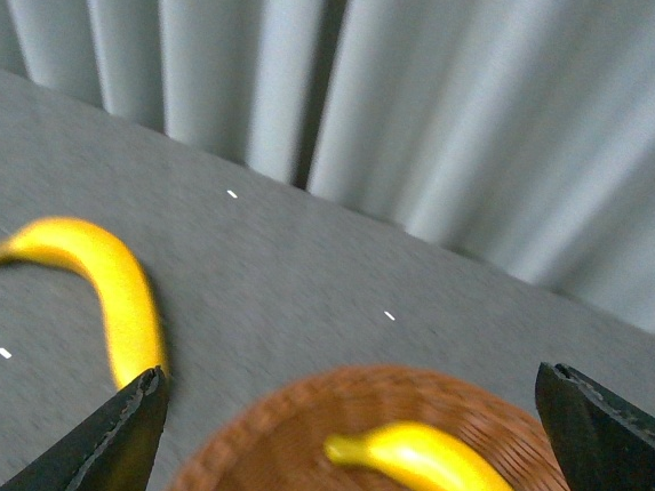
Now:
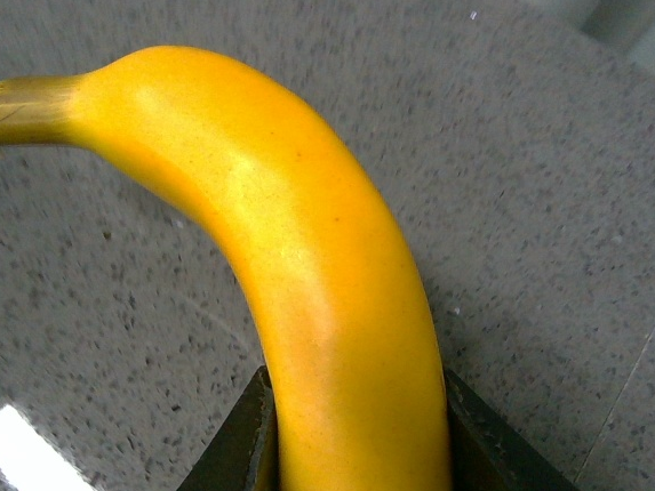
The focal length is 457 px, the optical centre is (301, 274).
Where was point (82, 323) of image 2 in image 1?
out of view
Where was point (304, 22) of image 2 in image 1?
[74, 155]
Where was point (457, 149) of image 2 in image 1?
[144, 197]
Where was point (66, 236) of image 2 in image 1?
out of view
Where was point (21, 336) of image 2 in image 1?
out of view
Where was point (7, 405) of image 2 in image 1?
out of view
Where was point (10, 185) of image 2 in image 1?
out of view
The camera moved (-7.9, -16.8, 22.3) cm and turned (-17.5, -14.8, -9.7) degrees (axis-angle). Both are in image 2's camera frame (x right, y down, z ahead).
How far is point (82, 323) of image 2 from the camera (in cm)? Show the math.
In image 1: out of view, so can't triangulate
Depth by eye ≈ 15.2 cm
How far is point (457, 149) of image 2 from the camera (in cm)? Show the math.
In image 1: (144, 197)
Lens distortion: small
Without the rotation = (144, 197) rotated by (17.5, 14.8, 9.7) degrees = (286, 31)
Disparity in x = 286 − 457 = -171 px
Pixels from centre = 286 − 301 = -15 px
Depth = (focal length × move right − pixels from centre × move ahead) / disparity = (457 × (-7.9) − (-15) × 22.3) / (-171) = (-3610.3 − (-334.5)) / (-171) = -3275.8 / (-171) = 19.2 cm
